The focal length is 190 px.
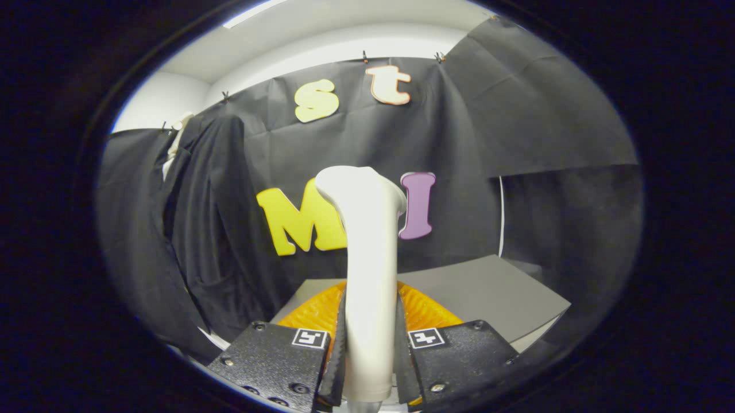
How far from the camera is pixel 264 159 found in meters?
0.630

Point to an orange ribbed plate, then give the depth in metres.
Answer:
(425, 312), 0.089 metres

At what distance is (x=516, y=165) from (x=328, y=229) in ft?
2.326

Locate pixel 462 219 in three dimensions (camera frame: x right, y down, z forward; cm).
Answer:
(37.0, 4.6, 70.1)

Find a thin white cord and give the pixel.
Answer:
(502, 218)

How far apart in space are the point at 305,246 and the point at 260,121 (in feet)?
2.199

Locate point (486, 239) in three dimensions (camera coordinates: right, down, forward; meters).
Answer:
(0.474, 0.143, 0.661)

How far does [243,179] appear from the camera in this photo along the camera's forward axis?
27.4 centimetres

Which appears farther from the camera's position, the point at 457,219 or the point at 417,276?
the point at 457,219

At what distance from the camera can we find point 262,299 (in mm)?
275

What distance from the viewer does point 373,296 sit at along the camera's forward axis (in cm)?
10.4

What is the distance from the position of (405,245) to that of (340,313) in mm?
691

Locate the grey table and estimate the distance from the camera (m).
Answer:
(494, 292), 0.263 m

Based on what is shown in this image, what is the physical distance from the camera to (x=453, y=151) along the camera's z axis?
66.2 centimetres

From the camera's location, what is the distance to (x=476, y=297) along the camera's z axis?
0.876ft

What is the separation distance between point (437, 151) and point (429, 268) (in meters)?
0.587

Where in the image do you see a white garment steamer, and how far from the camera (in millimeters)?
(367,258), 119 millimeters

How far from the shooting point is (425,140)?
66.0 cm

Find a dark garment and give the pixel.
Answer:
[212,229]

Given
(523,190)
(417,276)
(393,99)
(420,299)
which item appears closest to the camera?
(420,299)

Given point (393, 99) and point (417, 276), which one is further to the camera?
point (393, 99)

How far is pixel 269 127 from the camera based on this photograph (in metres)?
0.631
